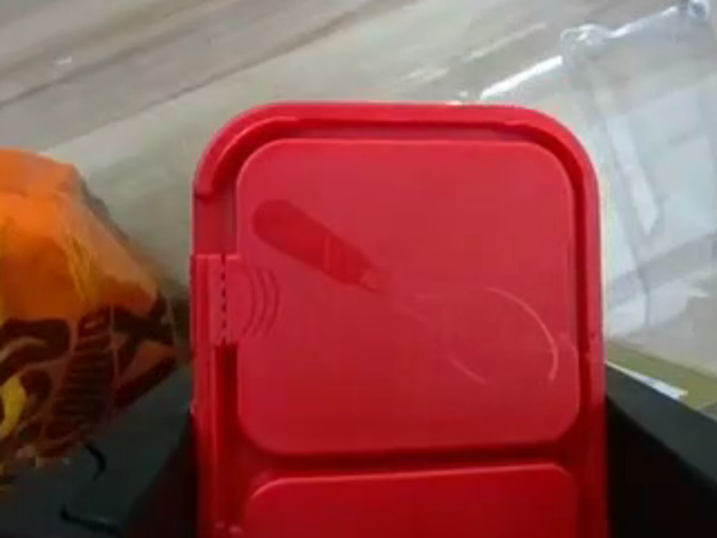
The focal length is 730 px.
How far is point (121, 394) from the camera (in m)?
0.10
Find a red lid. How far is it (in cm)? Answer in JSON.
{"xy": [398, 411], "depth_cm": 7.8}
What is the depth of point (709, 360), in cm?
18.1
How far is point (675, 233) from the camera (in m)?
0.18
